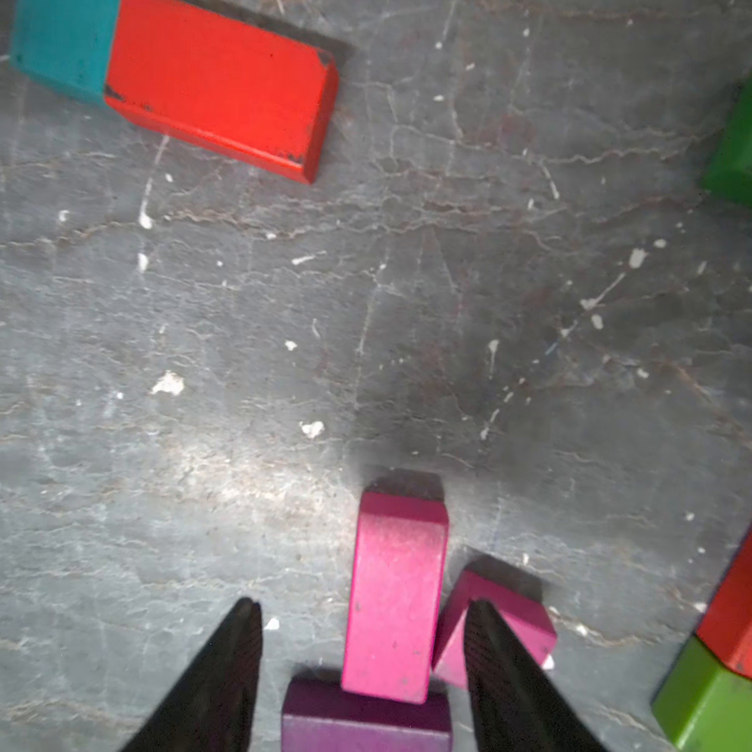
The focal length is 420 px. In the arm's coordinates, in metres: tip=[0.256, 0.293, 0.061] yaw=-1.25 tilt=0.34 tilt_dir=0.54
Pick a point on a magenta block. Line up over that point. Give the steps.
Magenta block: at (400, 526)
Spot straight below the gripper: (381, 532)
Gap right in the image ≈ 0.006 m
Gap up in the image ≈ 0.002 m
Image right, in the arm's axes = (cos(yaw), sin(yaw)) = (cos(-1.25), sin(-1.25)) = (0.315, -0.949)
Image up, in the arm's axes = (-sin(yaw), cos(yaw)) = (0.949, 0.315)
Move = gap right * image right + gap up * image up = 0.006 * (0.315, -0.949) + 0.002 * (0.949, 0.315) = (0.004, -0.005) m
New position = tip + move = (0.256, 0.293) + (0.004, -0.005) = (0.260, 0.288) m
Distance to move = sqrt(0.004^2 + (-0.005)^2) = 0.006 m
Already lined up (within 0.02 m)? 0.006 < 0.02, so yes
